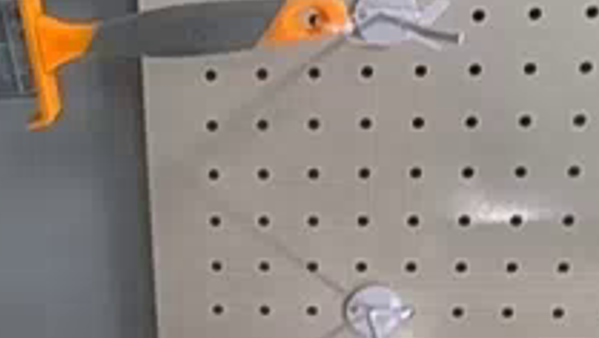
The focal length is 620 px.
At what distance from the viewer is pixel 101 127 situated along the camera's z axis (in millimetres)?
379

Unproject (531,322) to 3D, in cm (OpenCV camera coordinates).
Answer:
(13.5, 9.1, 39.7)

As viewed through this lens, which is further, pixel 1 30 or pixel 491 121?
pixel 491 121

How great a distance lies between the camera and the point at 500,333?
39.8cm

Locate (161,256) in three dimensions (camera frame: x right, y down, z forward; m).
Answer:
(-0.085, 0.054, 0.374)

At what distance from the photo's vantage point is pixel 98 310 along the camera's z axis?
1.351ft

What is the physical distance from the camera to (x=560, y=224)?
382mm

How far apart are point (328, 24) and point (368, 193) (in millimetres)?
125

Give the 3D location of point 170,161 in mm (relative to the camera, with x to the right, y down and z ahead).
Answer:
(-76, -4, 359)

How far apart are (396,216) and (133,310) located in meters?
0.186

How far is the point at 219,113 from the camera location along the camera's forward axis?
353 mm

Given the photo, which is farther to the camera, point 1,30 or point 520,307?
point 520,307

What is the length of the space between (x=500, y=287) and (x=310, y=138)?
0.144 meters

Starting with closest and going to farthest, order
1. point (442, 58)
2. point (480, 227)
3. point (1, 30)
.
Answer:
point (1, 30) < point (442, 58) < point (480, 227)

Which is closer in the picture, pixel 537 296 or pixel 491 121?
pixel 491 121

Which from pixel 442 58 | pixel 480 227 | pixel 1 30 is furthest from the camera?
pixel 480 227

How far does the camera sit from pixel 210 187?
0.364m

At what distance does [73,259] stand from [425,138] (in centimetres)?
23.7

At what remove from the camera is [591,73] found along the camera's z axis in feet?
1.182

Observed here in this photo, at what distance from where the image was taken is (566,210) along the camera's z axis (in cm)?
38.0

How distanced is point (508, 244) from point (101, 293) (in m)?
0.257

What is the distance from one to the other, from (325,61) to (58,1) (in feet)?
0.539

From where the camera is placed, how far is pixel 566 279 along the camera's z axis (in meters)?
0.391
